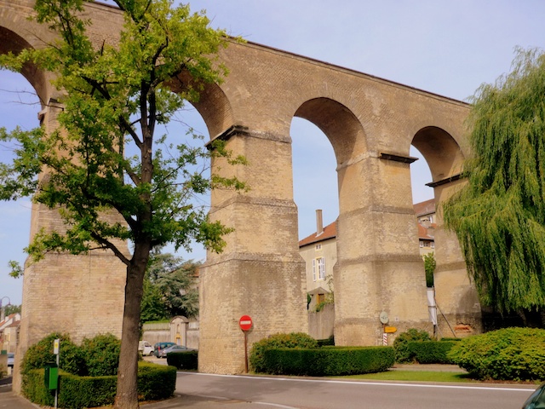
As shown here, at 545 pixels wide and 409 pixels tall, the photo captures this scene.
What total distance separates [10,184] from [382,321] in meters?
15.2

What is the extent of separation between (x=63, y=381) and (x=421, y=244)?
4109 centimetres

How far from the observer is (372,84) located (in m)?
23.3

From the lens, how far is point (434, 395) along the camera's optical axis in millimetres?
10531

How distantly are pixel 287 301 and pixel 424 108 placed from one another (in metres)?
12.4

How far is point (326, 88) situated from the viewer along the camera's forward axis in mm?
21906

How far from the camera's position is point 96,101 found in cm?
975

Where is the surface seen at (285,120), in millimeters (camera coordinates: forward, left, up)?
(20500, -540, 3430)

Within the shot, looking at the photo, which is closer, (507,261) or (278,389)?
(278,389)

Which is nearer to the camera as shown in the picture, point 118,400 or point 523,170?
point 118,400

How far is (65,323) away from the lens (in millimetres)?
14148

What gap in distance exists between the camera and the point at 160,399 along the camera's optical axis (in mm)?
11852

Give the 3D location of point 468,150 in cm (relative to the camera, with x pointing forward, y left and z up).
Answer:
(2481, -971, 268)

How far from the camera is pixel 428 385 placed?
1237 centimetres

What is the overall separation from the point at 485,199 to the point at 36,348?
1482cm

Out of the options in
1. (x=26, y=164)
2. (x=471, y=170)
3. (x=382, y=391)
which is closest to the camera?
(x=26, y=164)

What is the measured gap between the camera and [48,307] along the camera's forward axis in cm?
1409

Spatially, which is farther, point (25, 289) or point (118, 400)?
point (25, 289)

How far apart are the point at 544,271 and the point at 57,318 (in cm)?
1492

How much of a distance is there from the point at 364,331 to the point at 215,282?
22.1 feet

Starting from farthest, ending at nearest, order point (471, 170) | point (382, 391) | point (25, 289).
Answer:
point (471, 170)
point (25, 289)
point (382, 391)

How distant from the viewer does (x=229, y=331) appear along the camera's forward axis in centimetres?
1762

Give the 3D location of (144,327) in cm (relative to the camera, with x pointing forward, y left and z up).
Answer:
(4406, 1126, -1082)
